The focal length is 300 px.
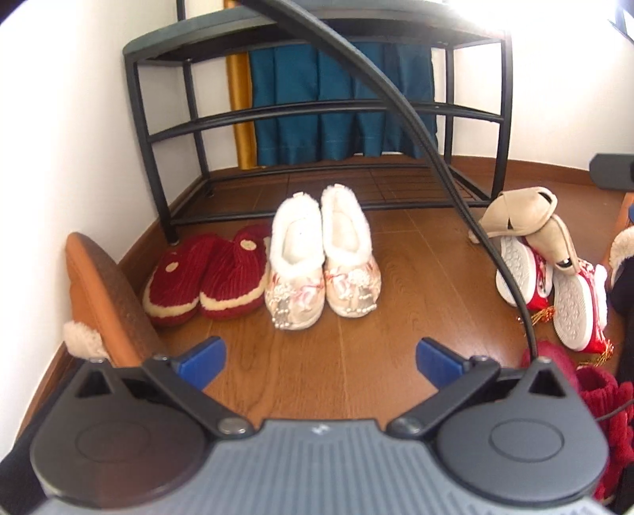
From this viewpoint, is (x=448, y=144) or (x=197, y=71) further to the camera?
(x=448, y=144)

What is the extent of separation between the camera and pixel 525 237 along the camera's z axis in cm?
39.9

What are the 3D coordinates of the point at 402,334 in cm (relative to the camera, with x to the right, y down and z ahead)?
(11.3, 9.0, 38.4)

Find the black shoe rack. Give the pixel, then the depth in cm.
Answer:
[167,131], 51.0 cm

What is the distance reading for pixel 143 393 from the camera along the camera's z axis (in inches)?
3.01

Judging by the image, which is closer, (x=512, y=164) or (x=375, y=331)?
(x=375, y=331)

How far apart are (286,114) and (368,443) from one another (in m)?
0.550

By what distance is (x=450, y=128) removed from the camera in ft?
2.529

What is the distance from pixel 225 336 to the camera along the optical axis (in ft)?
1.329

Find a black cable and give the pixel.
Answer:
[416, 131]

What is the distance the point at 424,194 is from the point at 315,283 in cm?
53.6

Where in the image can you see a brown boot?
(103, 293)

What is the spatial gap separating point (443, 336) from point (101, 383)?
39.1 centimetres

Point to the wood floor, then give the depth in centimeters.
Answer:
[396,277], 48.8 centimeters

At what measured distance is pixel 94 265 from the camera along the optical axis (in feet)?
0.973

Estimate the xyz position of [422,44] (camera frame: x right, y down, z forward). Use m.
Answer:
(0.299, -0.649, 0.631)

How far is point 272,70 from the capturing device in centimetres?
69.7

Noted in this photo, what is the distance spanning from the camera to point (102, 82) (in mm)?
348

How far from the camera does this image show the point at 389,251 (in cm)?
55.9

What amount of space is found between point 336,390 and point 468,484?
0.997ft

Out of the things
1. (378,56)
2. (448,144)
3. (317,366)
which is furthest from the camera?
(448,144)
